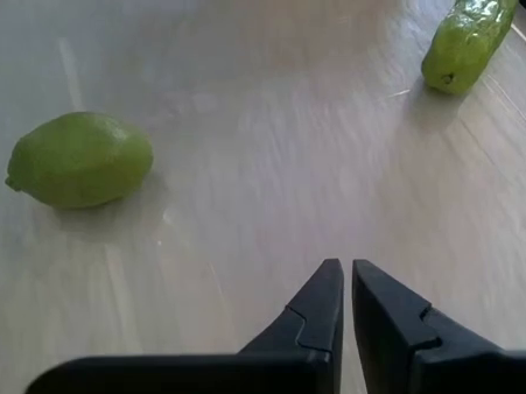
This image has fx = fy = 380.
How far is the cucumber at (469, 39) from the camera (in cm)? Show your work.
Physical size ≈ 3.9 cm
Edge pixels: (441, 22), (491, 54)
Size in pixels = √((491 - 441)² + (54 - 22)²) = 59 px
Distance from the camera = focal length · physical size / size in pixels = 380 · 3.9 / 59 = 25.1 cm
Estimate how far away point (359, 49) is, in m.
0.281
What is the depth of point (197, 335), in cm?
17.4
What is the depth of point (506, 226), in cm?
22.4
